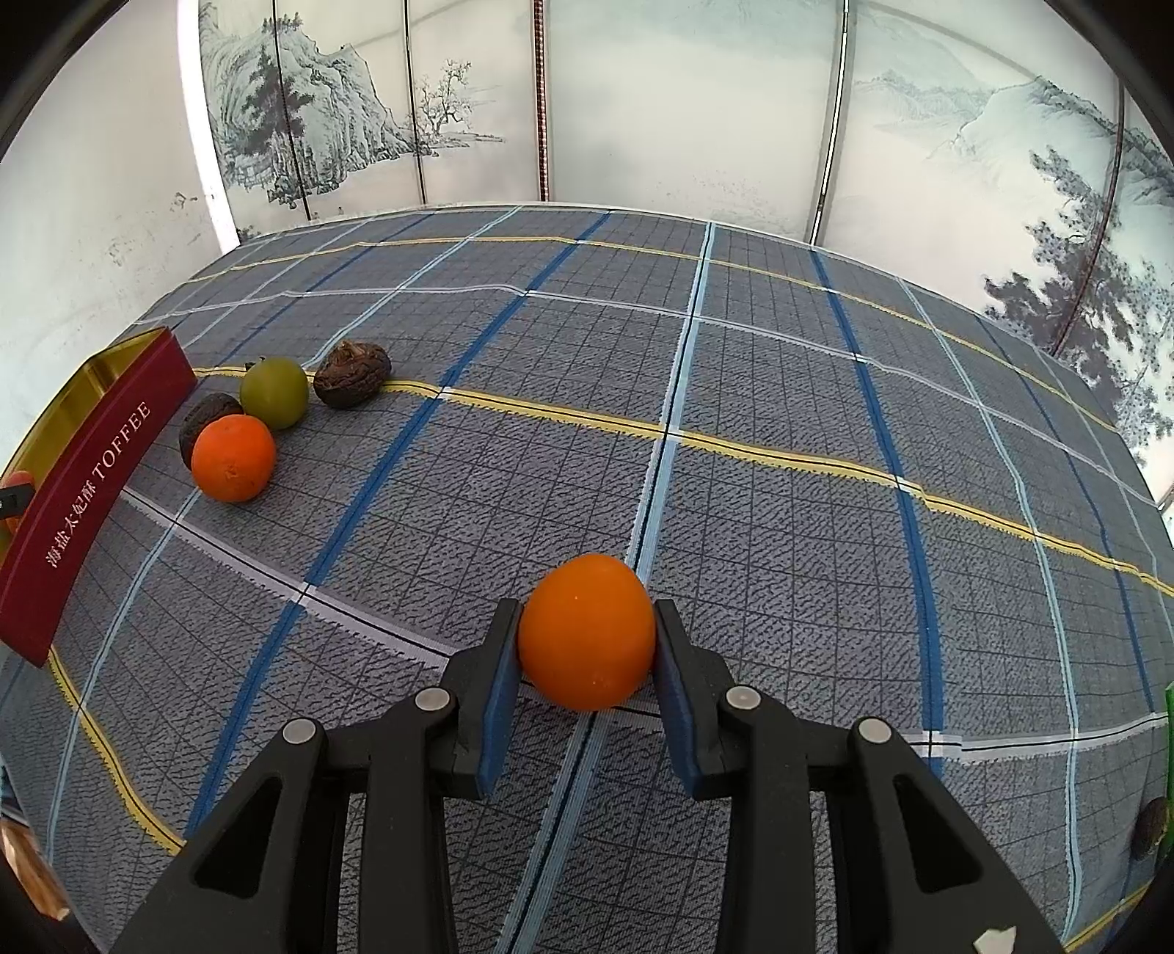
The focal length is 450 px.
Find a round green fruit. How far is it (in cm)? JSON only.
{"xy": [275, 392], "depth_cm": 16.7}
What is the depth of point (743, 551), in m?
0.14
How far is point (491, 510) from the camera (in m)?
0.15
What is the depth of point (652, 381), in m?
0.20
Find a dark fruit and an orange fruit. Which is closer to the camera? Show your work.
Dark fruit: at (356, 369), depth ≈ 18.2 cm
Orange fruit: at (588, 624), depth ≈ 9.7 cm
Compare the depths: 9.7 < 18.2
Closer to the camera: orange fruit
